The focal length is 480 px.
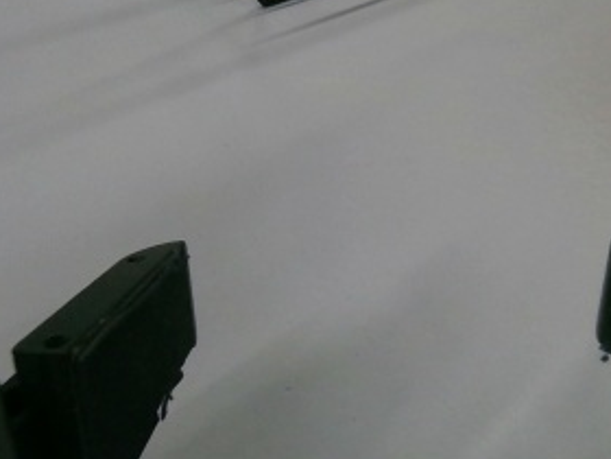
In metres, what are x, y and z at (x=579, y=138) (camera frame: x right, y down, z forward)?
(0.117, -0.039, 0.192)

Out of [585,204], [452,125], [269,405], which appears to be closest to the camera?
[269,405]

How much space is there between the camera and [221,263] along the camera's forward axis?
0.505 ft

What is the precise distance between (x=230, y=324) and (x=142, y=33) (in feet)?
0.51

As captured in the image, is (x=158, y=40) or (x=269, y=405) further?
(x=158, y=40)

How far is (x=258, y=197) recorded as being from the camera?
17.0 centimetres

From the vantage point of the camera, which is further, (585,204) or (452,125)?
(452,125)

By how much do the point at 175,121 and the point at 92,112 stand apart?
32 millimetres

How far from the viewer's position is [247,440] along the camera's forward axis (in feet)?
0.40

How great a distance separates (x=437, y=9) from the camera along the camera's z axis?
0.25 metres

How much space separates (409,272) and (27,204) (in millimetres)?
129

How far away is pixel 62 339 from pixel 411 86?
0.601 ft

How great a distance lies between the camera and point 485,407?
127mm

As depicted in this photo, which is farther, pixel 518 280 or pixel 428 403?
pixel 518 280

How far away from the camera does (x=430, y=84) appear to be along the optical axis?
0.693 ft

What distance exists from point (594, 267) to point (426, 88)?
10.4cm

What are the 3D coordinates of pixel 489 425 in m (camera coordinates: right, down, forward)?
(0.050, 0.053, 0.124)

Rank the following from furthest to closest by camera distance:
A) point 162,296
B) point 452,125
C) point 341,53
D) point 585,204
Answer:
1. point 341,53
2. point 452,125
3. point 585,204
4. point 162,296

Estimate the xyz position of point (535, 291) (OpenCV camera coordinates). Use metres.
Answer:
(0.076, 0.020, 0.149)

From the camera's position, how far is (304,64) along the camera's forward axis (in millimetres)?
217

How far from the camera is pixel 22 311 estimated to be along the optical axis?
0.14 m

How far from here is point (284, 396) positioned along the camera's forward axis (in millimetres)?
129

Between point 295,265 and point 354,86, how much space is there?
0.315 feet
